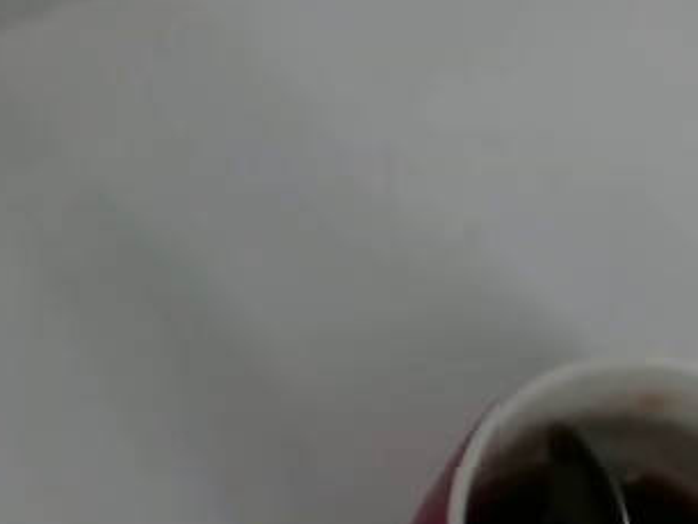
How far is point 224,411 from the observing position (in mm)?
339

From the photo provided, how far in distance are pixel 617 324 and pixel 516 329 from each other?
2.7 centimetres

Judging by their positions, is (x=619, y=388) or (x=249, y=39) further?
(x=249, y=39)

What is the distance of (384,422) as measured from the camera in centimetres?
34.1

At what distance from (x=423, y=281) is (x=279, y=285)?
0.038 metres

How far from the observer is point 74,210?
1.213 ft

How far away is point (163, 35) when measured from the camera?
409mm

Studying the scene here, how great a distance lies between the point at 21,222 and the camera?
367 millimetres

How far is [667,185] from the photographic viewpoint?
392 mm

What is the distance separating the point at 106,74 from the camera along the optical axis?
15.69 inches

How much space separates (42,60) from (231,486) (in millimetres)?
145

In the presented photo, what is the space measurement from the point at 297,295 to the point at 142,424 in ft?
0.178

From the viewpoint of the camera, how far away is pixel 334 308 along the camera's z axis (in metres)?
0.359

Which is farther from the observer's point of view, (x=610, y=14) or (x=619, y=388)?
(x=610, y=14)

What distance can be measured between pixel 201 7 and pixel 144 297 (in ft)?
0.345

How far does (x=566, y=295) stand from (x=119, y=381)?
12.0 cm

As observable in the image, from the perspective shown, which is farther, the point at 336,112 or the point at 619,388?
the point at 336,112

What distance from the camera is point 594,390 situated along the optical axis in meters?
0.260

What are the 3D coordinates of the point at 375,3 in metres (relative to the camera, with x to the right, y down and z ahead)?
(0.008, -0.079, 0.424)

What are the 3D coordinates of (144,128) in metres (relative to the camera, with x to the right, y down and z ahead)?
(-0.057, -0.037, 0.388)

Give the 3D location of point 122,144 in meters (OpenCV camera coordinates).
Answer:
(-0.063, -0.033, 0.384)
